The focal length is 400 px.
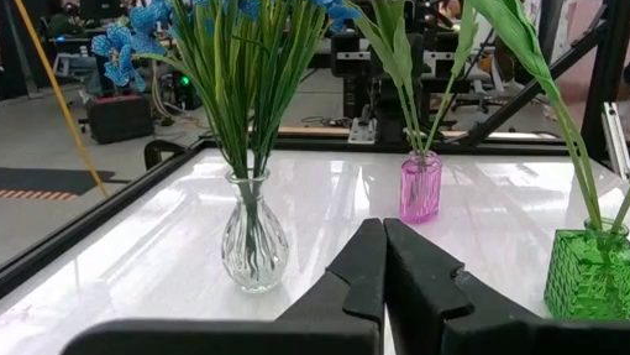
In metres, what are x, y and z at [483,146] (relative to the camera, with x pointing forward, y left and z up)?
(0.728, -0.316, 0.058)

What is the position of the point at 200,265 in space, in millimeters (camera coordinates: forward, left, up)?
(432, 120, -92)

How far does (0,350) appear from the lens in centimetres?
33.4

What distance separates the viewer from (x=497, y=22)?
0.826 feet

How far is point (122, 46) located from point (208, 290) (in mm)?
235

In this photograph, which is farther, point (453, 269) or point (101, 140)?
point (101, 140)

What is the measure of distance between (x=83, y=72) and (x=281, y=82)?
15.419 ft

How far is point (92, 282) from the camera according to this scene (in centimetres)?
41.3

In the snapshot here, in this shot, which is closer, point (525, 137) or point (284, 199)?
point (284, 199)

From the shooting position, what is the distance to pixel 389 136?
0.752 meters

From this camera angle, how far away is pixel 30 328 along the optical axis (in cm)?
35.5

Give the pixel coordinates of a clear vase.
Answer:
(253, 239)

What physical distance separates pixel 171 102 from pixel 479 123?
423.2cm

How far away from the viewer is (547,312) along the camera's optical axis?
338 millimetres

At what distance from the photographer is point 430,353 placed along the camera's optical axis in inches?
2.49

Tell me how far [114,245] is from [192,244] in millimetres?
89

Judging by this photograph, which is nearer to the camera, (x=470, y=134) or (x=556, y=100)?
(x=556, y=100)

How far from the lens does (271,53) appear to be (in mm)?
291
